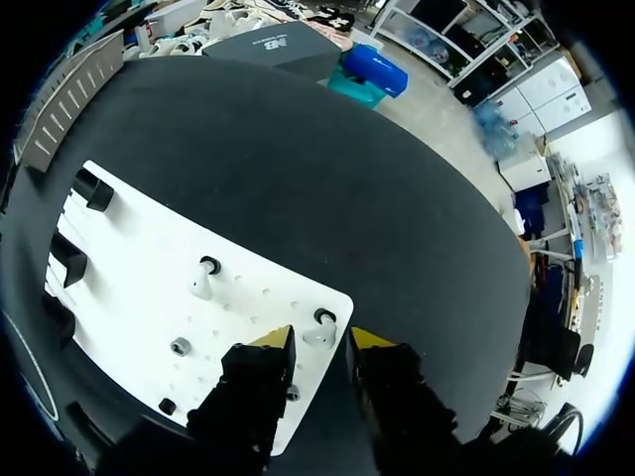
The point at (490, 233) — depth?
Approx. 8.6 in.
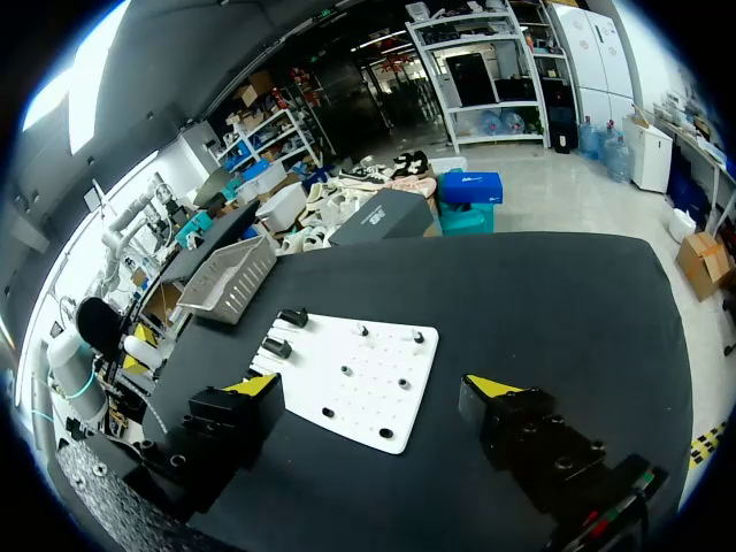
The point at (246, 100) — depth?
Approx. 98.4 in.
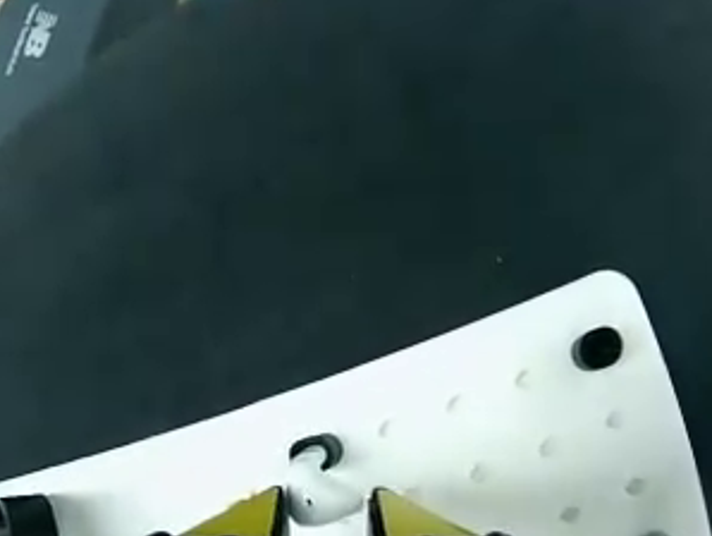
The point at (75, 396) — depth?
Approx. 6.7 in.
